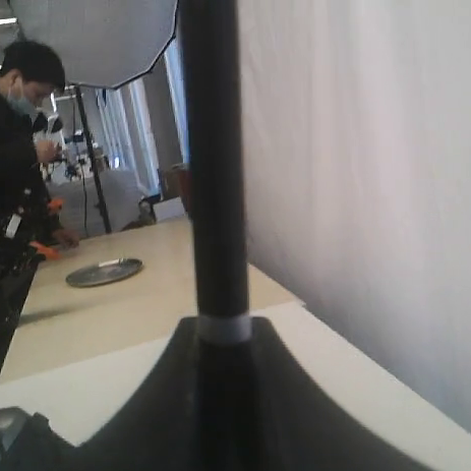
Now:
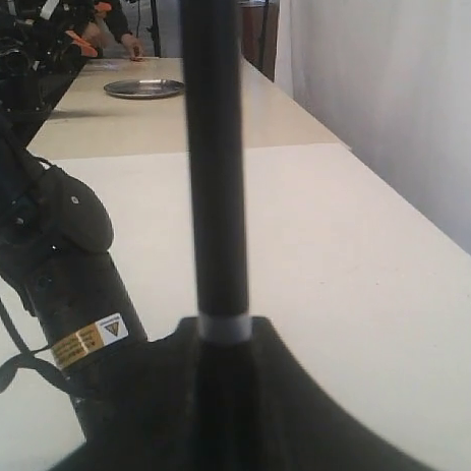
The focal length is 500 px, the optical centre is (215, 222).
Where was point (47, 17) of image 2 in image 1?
[12, 236]
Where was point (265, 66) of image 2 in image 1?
hidden
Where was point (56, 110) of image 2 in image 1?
[23, 314]
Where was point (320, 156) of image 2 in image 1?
[280, 319]
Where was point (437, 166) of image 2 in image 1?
[381, 315]
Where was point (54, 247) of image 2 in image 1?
out of view
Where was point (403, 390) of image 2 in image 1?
out of view
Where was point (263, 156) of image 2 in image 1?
hidden
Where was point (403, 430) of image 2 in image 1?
out of view
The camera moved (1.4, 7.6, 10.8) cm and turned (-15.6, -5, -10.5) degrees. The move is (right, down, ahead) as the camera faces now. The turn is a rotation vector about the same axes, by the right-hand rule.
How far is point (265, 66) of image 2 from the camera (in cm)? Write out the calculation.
Match in image 1: hidden, so can't triangulate
Depth ≈ 225.6 cm
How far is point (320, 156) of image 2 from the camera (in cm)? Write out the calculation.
Match in image 1: (280, 319)
Lens distortion: small
Corrected for the turn = (280, 319) rotated by (15.6, 5, 10.5) degrees = (317, 197)
Shift in y = 197 − 156 = 41 px
Pixels from centre = 197 − 222 = -25 px
Depth = (focal length × move down − pixels from centre × move ahead) ÷ shift = (500 × 7.6 − (-25) × 10.8) ÷ 41 = (3800 − (-270)) ÷ 41 = 4070 ÷ 41 = 99.3 cm
